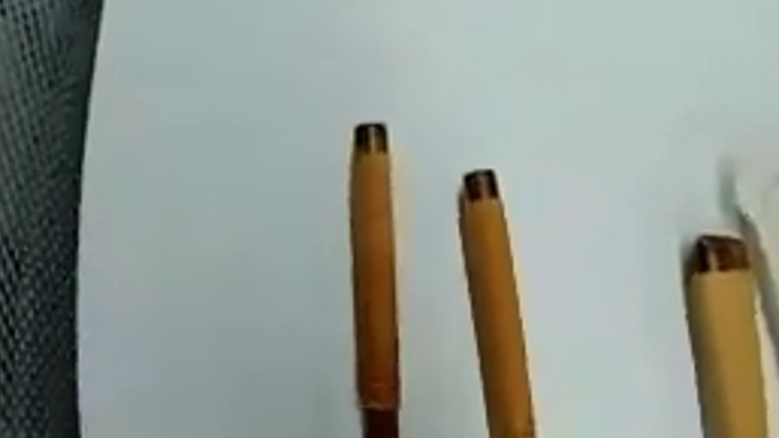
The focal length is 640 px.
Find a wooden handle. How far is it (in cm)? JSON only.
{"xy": [375, 294], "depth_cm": 13.5}
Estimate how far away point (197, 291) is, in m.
0.136
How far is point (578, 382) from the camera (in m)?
0.133
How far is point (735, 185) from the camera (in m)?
0.148
